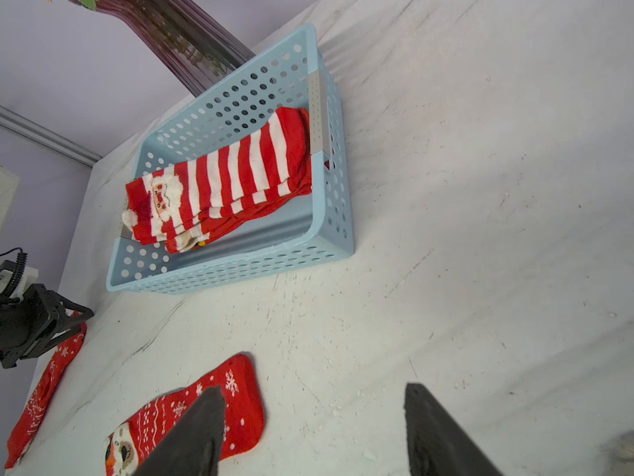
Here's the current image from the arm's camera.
<question>I need to know which is nearer the camera, the spot at pixel <340, 16> or the spot at pixel <506, 45>.</question>
<answer>spot at pixel <506, 45></answer>
<question>Tell me: the spot at pixel <632, 52> or the spot at pixel <185, 395>, which is nearer the camera?</question>
<answer>spot at pixel <632, 52></answer>
<question>At what distance from the camera does the spot at pixel <610, 76> appear, in mm?</question>
<answer>213</answer>
<question>If you measured straight from the spot at pixel <351, 319> to the spot at pixel <610, 76> with a ruler, what would you get, in mm?</question>
<answer>254</answer>
<question>From where this photo was taken, how far away is the spot at pixel <228, 188>, in mm?</question>
<answer>328</answer>
